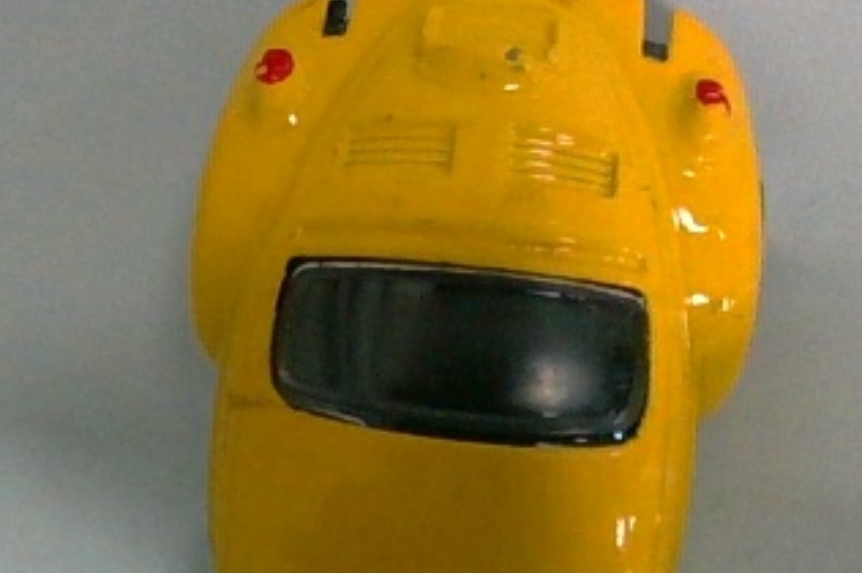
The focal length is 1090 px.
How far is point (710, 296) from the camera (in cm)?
8.0
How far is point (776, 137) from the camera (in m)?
0.085
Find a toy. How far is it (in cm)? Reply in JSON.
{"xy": [478, 249], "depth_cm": 7.3}
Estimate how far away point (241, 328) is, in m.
0.080
